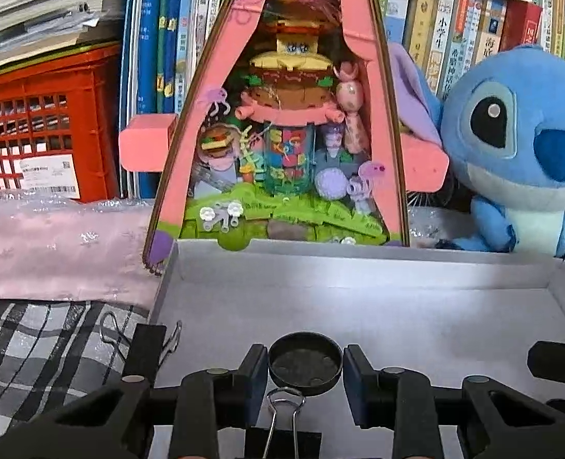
Query: What's the straight distance from the binder clip at (x=284, y=442) over to the round black cap at (x=306, y=371)? No need to be exact. Reply in plain English.
Result: The distance from the binder clip at (x=284, y=442) to the round black cap at (x=306, y=371) is 33 millimeters.
Query: please estimate depth for the round black cap at (x=306, y=371)
No need to be exact. Reply in plain English.
Result: The depth of the round black cap at (x=306, y=371) is 153 millimeters.
Query: Could you estimate how far the binder clip at (x=284, y=442) is from the camera? No need to be exact. Reply in plain English.
Result: In this image, the depth of the binder clip at (x=284, y=442) is roughly 147 millimeters.
Query: Checking: how far is the pink triangular diorama at (x=290, y=105) from my camera right now? No need to be exact. Reply in plain English.
Result: The camera sees the pink triangular diorama at (x=290, y=105) at a depth of 218 millimeters.
Query: closer to camera: pixel (x=473, y=160) or pixel (x=63, y=358)? Reply in plain English.
Result: Comparing pixel (x=473, y=160) and pixel (x=63, y=358), the smaller distance from the camera belongs to pixel (x=63, y=358).
